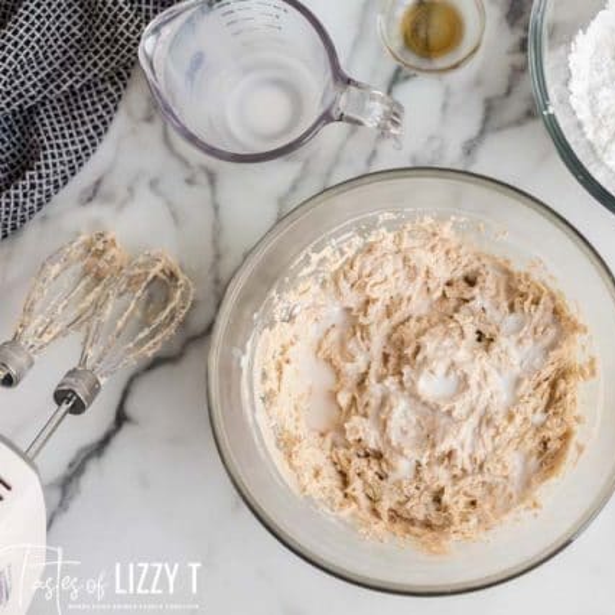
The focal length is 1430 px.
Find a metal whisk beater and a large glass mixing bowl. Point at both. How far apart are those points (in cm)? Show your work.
Metal whisk beater: pixel (121, 332), depth ≈ 78.4 cm
Large glass mixing bowl: pixel (520, 247), depth ≈ 79.4 cm
Offset in the image plane ≈ 22.4 cm
Depth offset = 79.4 - 78.4 = 1.0 cm
Distance = sqrt(offset in the image plane^2 + depth offset^2) = sqrt(22.4^2 + 1.0^2) = 22.4 cm
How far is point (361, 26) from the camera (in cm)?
79.8
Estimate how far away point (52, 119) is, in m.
0.779
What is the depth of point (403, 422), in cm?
77.7
